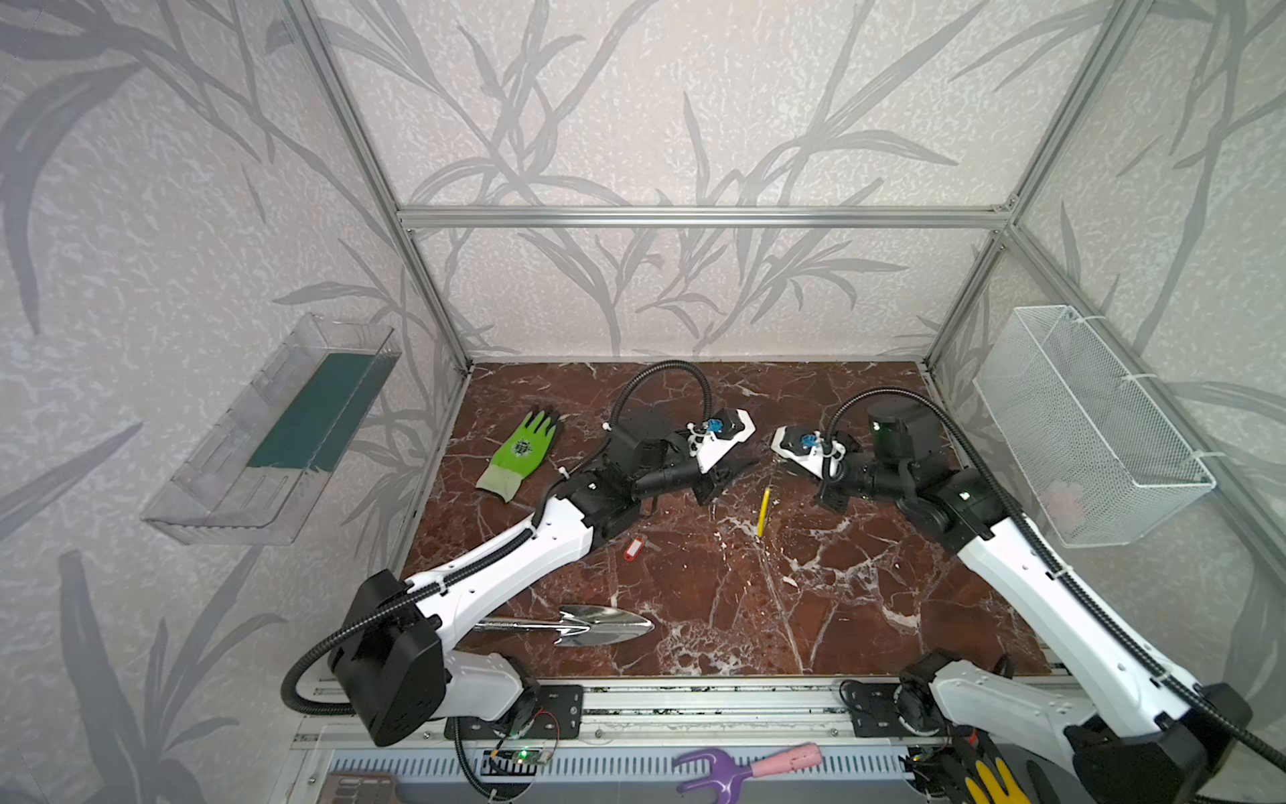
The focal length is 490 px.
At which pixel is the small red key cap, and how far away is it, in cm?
(637, 545), 92.6 cm
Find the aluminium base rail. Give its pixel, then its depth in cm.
(644, 713), 76.6 cm
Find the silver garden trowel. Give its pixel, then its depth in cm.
(575, 626), 83.7 cm
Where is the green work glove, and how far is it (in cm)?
(522, 453), 104.8 cm
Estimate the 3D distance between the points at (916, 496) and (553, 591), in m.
0.637
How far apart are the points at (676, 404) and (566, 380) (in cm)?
27.9
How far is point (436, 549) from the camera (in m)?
0.928
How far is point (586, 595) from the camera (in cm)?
87.2
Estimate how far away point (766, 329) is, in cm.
121.9
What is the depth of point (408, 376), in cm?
104.9
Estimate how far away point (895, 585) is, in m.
0.887
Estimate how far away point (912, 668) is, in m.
0.677
